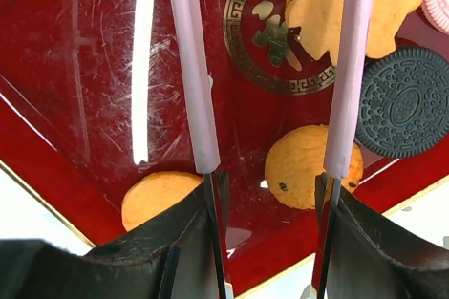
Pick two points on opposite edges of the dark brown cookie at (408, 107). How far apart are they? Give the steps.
Physical span: about 4.6 cm
Edge pixels: (402, 158), (417, 47)
Span in the image = sqrt((417 - 402)^2 + (158 - 47)^2) = 112 px
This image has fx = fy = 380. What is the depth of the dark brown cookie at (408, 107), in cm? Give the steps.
Depth = focal length * physical span / span in the image = 380 * 4.6 / 112 = 15.6 cm
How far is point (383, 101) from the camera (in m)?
0.147
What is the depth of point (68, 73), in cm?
14.6
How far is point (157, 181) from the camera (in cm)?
15.9
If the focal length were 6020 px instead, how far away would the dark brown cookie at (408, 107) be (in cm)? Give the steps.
Depth = focal length * physical span / span in the image = 6020 * 4.6 / 112 = 247.2 cm
